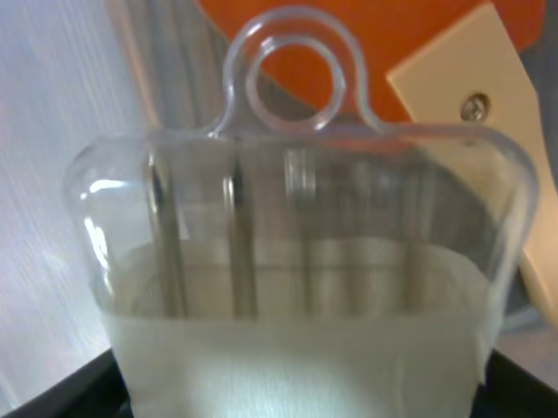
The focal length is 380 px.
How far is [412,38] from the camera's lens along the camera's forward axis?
0.110 metres

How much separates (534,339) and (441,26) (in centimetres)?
14.2

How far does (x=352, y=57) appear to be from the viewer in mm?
112

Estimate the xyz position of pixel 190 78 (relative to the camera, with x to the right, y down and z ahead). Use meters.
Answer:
(-0.031, -0.046, 0.134)

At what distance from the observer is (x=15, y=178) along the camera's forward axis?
0.155 m

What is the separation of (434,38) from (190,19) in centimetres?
7.9

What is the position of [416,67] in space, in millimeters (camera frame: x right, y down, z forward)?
(40, -41, 107)

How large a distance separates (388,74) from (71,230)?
13.9 centimetres

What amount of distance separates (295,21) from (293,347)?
0.312 feet

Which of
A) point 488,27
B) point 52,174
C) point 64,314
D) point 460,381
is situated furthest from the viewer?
point 64,314

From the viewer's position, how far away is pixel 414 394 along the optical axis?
0.196 ft

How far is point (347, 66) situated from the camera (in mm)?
113

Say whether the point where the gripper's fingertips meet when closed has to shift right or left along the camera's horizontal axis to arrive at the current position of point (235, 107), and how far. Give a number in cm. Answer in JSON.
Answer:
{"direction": "left", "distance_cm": 1.8}

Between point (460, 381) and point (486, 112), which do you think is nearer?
point (460, 381)

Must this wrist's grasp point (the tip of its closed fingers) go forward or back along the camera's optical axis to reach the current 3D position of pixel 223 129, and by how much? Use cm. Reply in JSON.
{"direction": "forward", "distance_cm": 3.2}

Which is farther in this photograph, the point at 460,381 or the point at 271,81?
the point at 271,81

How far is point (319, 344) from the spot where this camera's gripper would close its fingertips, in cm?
4.2

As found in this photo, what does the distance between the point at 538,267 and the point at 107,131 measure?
16.0 centimetres

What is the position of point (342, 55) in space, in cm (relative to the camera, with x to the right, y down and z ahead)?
(1.9, -4.6, 11.2)

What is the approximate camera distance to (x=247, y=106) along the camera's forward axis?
0.410ft

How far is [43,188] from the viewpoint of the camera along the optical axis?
155 mm

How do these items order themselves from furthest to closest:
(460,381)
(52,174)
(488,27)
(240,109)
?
(52,174)
(240,109)
(488,27)
(460,381)

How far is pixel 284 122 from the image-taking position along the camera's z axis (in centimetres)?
12.4

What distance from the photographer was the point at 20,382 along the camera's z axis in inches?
7.74

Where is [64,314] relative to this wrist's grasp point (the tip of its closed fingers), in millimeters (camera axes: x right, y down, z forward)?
(-103, 14, 83)

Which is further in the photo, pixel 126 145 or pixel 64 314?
pixel 64 314

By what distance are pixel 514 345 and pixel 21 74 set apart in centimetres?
22.9
